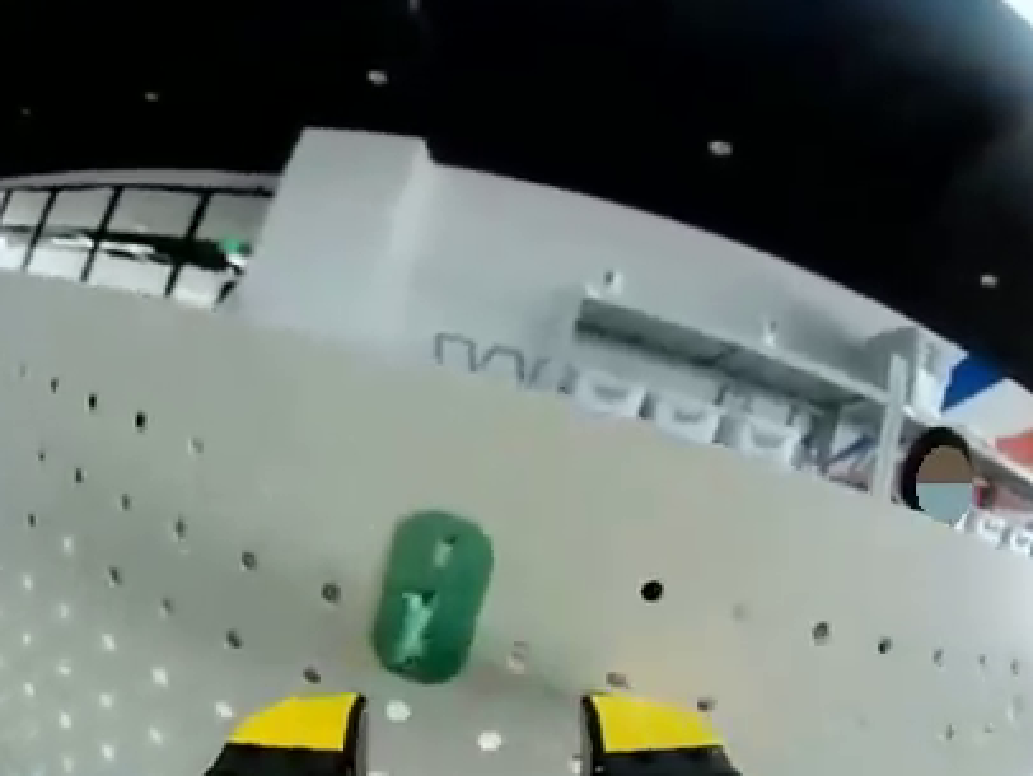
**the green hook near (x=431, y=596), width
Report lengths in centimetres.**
2.6 cm.

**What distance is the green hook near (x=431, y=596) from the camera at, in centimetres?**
12.9 cm.

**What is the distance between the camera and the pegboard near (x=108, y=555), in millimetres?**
144 mm.

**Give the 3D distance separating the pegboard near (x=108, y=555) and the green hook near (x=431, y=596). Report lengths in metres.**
0.109 m.

